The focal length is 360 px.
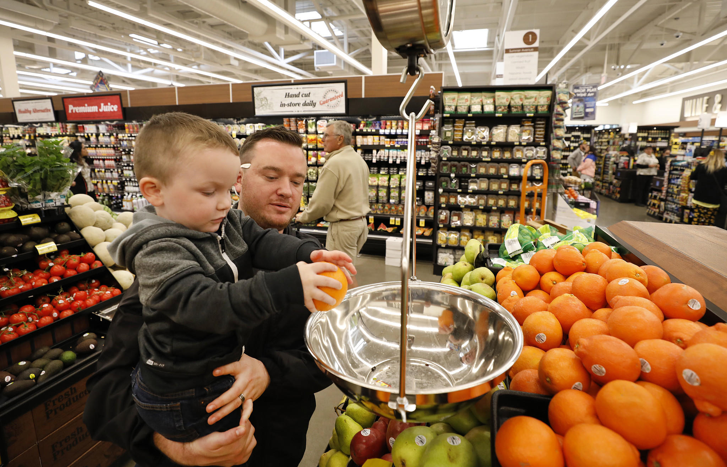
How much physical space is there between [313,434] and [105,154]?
8.42 metres

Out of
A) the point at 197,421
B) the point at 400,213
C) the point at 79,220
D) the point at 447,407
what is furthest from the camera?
the point at 400,213

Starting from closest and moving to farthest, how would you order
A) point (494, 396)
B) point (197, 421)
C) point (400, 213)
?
point (494, 396) → point (197, 421) → point (400, 213)

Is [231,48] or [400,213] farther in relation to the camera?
[231,48]

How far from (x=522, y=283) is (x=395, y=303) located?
66 cm

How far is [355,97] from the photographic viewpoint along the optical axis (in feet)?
20.4

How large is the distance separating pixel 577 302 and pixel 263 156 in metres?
1.21

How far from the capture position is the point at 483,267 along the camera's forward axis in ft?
6.08

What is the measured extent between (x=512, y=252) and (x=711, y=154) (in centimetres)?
878

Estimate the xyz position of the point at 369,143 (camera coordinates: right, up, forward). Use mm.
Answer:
(98, 1506, 6012)

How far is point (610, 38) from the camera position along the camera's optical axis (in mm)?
12469

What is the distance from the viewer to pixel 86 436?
201 cm

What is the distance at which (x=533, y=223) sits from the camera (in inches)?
110

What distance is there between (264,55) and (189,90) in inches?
279

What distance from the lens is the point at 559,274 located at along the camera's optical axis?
1398mm

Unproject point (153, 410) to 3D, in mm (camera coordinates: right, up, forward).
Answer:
(-541, -455, 926)

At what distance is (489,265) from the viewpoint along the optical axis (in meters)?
1.90

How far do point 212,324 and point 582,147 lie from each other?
35.8 feet

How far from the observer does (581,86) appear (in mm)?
11492

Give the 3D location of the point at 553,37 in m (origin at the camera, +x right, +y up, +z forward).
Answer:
(6.83, 7.02, 12.91)

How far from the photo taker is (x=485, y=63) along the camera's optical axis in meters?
16.5

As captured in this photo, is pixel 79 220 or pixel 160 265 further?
pixel 79 220

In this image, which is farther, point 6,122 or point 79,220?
point 6,122
